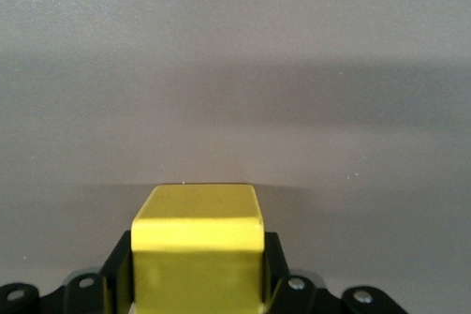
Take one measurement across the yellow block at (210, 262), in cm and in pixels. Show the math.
Physical span ≈ 4.8 cm
Edge pixels: (133, 263), (261, 262)
Apparent span = sqrt((261 - 133)^2 + (263 - 262)^2) = 128 px
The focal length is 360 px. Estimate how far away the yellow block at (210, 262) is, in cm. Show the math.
Distance = focal length * physical span / apparent span = 360 * 4.8 / 128 = 13.5 cm
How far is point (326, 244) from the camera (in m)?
0.189
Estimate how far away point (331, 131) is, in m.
0.175
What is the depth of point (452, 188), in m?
0.180
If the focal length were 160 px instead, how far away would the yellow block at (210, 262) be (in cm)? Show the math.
Distance = focal length * physical span / apparent span = 160 * 4.8 / 128 = 6.0 cm
